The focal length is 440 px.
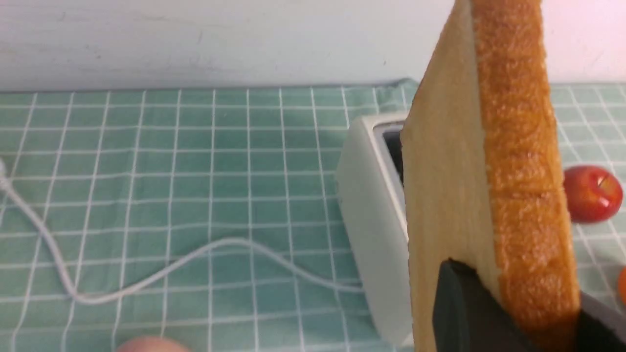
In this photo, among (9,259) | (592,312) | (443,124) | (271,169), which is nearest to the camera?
(592,312)

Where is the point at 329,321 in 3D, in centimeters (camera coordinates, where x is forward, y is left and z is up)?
(47.8, -1.5, -15.1)

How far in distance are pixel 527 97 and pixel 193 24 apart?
0.527 meters

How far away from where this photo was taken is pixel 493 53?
9.7cm

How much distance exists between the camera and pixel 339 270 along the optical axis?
1.689 feet

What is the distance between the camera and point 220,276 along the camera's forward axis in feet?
1.616

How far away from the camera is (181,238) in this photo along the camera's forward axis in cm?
51.0

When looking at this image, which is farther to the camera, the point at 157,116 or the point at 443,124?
the point at 157,116

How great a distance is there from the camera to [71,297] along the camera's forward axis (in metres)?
0.460

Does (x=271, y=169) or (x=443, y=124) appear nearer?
(x=443, y=124)

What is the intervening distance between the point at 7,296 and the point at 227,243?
0.226 metres

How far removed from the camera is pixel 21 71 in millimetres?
579

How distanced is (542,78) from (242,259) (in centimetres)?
44.5

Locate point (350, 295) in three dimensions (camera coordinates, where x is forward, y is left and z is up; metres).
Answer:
(0.497, -0.039, -0.128)

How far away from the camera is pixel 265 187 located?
0.561 meters

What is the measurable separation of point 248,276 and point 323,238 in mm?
100

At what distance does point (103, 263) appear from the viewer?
19.03 inches

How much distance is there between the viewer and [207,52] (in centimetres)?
59.2

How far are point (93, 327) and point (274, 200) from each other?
9.33 inches

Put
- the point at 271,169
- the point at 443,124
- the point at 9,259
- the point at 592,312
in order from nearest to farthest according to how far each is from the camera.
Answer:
the point at 592,312 < the point at 443,124 < the point at 9,259 < the point at 271,169

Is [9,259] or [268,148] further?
[268,148]

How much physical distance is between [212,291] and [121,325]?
9.5cm

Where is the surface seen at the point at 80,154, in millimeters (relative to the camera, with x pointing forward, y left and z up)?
(548, 290, 34)
